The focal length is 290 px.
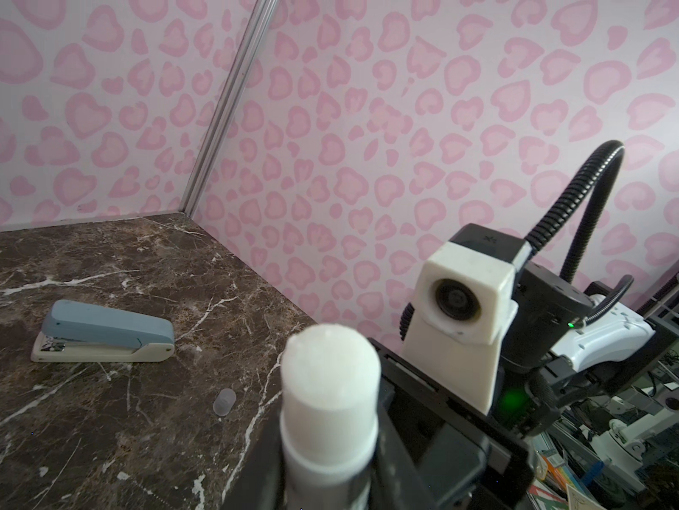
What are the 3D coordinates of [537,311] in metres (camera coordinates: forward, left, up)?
(0.181, -0.121, -0.032)

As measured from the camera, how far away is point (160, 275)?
1.781ft

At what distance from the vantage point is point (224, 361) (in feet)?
1.57

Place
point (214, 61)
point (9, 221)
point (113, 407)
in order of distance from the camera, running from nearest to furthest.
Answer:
point (113, 407) → point (9, 221) → point (214, 61)

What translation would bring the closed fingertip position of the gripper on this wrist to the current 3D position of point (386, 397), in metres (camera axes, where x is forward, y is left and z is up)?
(0.053, -0.029, -0.017)

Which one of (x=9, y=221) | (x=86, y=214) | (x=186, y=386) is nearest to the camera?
(x=186, y=386)

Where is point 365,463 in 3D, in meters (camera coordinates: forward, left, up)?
(0.070, -0.006, -0.047)

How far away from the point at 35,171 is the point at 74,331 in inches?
12.38

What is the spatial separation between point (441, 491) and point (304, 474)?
73 mm

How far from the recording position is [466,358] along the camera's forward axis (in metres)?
0.14

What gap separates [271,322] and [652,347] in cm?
57.6

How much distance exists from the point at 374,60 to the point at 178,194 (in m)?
0.59

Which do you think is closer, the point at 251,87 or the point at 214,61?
the point at 214,61

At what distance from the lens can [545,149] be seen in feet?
1.99

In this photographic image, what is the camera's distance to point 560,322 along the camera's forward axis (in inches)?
6.98

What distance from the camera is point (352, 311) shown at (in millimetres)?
775

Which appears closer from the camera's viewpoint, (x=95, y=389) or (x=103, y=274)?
(x=95, y=389)

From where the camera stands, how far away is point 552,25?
0.57 metres

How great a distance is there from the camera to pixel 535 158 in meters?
0.61

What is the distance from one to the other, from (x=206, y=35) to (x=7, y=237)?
500 mm

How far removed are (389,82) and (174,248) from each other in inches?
23.62

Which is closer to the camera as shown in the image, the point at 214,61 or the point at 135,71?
the point at 135,71

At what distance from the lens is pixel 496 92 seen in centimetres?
60.8

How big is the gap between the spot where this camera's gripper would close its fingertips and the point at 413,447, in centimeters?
8.1

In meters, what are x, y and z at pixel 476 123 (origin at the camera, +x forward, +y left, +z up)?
(0.626, -0.293, 0.263)

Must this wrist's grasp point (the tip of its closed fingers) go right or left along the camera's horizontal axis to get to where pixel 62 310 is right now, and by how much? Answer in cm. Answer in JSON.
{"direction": "left", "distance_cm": 32.1}

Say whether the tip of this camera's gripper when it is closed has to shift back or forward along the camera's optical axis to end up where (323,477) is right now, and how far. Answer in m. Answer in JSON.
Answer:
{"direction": "back", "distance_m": 0.029}
